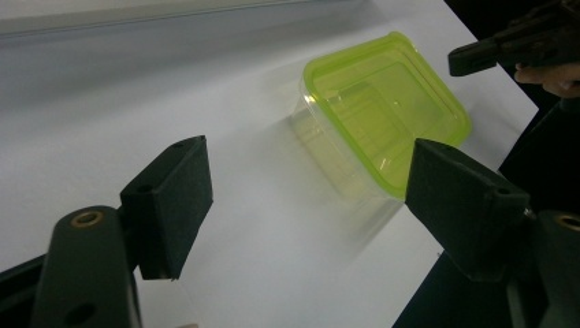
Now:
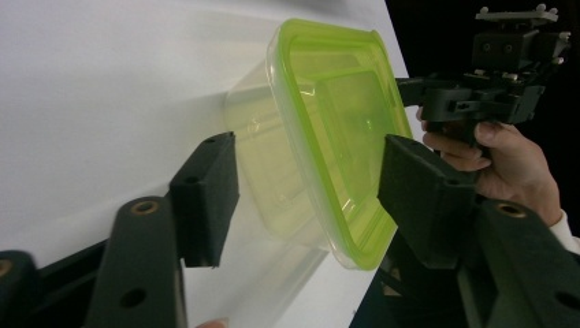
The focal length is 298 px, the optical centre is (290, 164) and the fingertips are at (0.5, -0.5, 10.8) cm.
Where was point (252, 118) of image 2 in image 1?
[313, 125]
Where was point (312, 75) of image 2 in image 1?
[343, 85]
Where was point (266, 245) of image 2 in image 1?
[341, 203]
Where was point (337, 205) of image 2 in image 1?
[373, 169]
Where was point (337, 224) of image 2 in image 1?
[374, 181]
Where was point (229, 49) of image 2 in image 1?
[287, 89]
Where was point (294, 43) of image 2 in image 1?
[317, 73]
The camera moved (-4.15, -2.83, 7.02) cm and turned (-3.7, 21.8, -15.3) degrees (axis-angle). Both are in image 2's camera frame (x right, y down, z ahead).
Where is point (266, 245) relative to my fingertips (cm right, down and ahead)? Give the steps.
Same point in image 1: (341, 203)
Lens distortion: small
With the camera's turn undone = (341, 203) rotated by (3.7, -21.8, 15.3) degrees = (218, 181)
Parallax in y = 181 - 245 = -64 px
Pixels from centre = 181 - 164 = 17 px
Depth = (focal length * move down - pixels from centre * move ahead) / parallax = (298 * (-2.83) - 17 * 7.02) / (-64) = (-843.34 - 119.34) / (-64) = -962.68 / (-64) = 15.0 cm
Right of the camera = (x - centre x) * depth / focal length = (266 - 290) * 15.0 / 298 = -1.2 cm
Down from the camera = (y - centre y) * depth / focal length = (245 - 164) * 15.0 / 298 = 4.1 cm
From the fingertips = (right, down, depth) - fingertips = (-1.2, 4.1, 15.0) - (0.5, -0.5, 10.8) = (-1.7, 4.6, 4.2) cm
Between the fingers? no
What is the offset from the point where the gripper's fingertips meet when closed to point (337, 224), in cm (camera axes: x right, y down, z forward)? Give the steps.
Same point in image 1: (374, 181)
Lens distortion: small
With the camera's turn undone = (374, 181) rotated by (3.7, -21.8, 15.3) degrees = (255, 167)
Parallax in x = 255 - 337 = -82 px
Pixels from centre = 255 - 290 = -35 px
Depth = (focal length * move right - pixels from centre * move ahead) / parallax = (298 * (-4.15) - (-35) * 7.02) / (-82) = (-1236.7 - (-245.7)) / (-82) = -991 / (-82) = 12.1 cm
Right of the camera = (x - centre x) * depth / focal length = (337 - 290) * 12.1 / 298 = 1.9 cm
Down from the camera = (y - centre y) * depth / focal length = (224 - 164) * 12.1 / 298 = 2.4 cm
From the fingertips = (right, down, depth) - fingertips = (1.9, 2.4, 12.1) - (0.5, -0.5, 10.8) = (1.4, 2.9, 1.3) cm
Between the fingers? no
